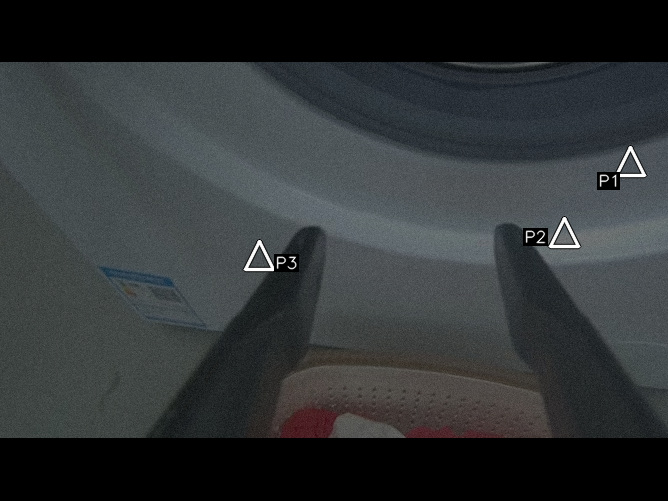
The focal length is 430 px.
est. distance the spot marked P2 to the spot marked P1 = 69 millimeters
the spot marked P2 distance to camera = 276 millimeters
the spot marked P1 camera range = 222 millimeters
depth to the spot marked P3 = 360 millimeters
